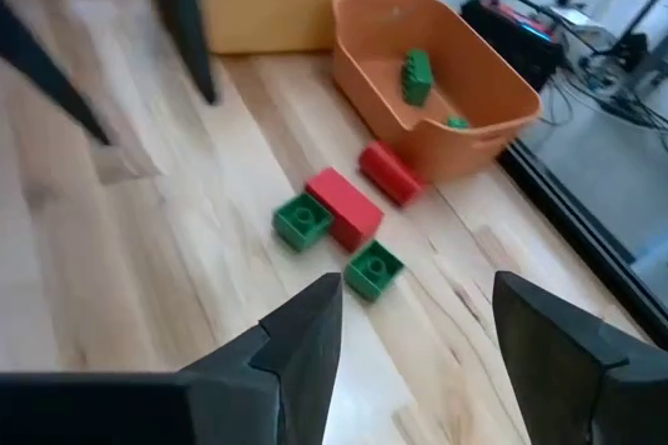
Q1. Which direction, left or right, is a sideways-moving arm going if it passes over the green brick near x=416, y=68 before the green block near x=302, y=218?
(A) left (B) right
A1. (A) left

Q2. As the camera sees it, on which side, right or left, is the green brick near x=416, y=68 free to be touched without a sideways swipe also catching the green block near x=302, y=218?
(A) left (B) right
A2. (B) right

